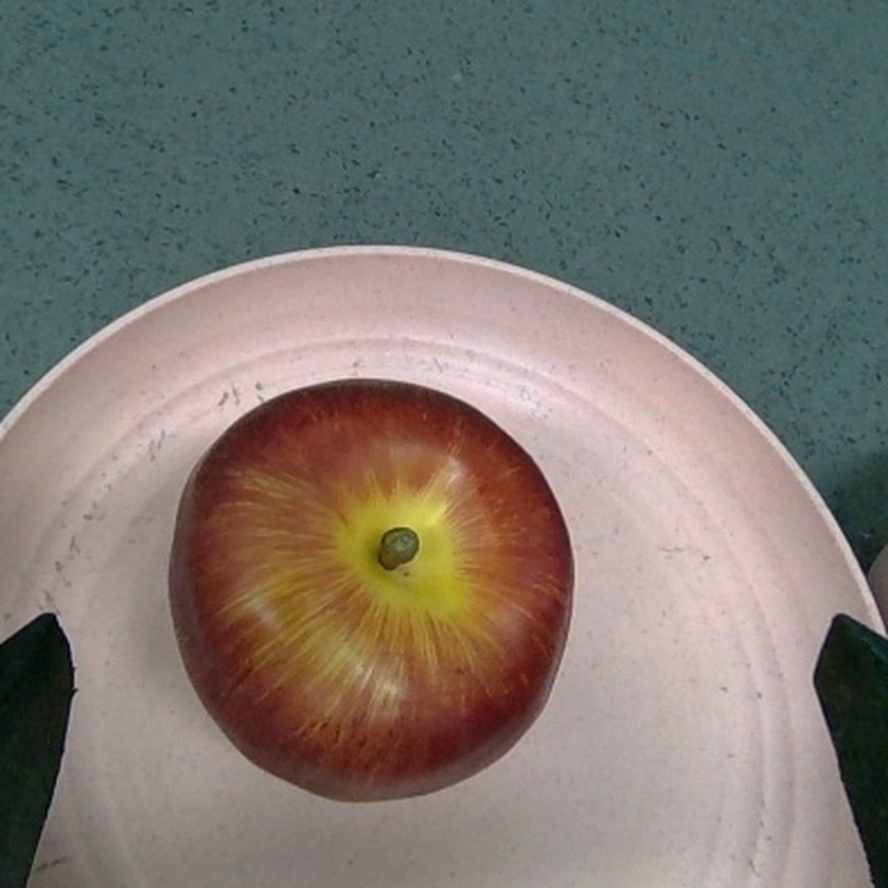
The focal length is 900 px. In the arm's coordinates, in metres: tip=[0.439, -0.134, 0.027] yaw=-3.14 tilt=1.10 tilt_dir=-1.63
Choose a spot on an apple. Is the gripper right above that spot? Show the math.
Apple: at (370, 560)
Where the gripper would land: (366, 777)
Gap right in the image ≈ -0.002 m
Gap up in the image ≈ 0.031 m
Image right, in the arm's axes = (cos(yaw), sin(yaw)) = (cos(-3.14), sin(-3.14)) = (-1.000, -0.002)
Image up, in the arm's axes = (-sin(yaw), cos(yaw)) = (0.002, -1.000)
Move = gap right * image right + gap up * image up = -0.002 * (-1.000, -0.002) + 0.031 * (0.002, -1.000) = (0.002, -0.031) m
Target = tip + move = (0.439, -0.134) + (0.002, -0.031) = (0.441, -0.165) m
Length of the move = sqrt(0.002^2 + (-0.031)^2) = 0.031 m
Lined up (within 0.02 m)? 0.031 >= 0.02, so no
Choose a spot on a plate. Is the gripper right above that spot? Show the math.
Plate: at (656, 855)
Where the gripper would land: (366, 777)
Gap right in the image ≈ 0.079 m
Gap up in the image ≈ 0.002 m
Image right, in the arm's axes = (cos(yaw), sin(yaw)) = (cos(-3.14), sin(-3.14)) = (-1.000, -0.002)
Image up, in the arm's axes = (-sin(yaw), cos(yaw)) = (0.002, -1.000)
Move = gap right * image right + gap up * image up = 0.079 * (-1.000, -0.002) + 0.002 * (0.002, -1.000) = (-0.079, -0.002) m
Target = tip + move = (0.439, -0.134) + (-0.079, -0.002) = (0.360, -0.136) m
Length of the move = sqrt((-0.079)^2 + (-0.002)^2) = 0.079 m
Lined up (within 0.02 m)? 0.079 >= 0.02, so no
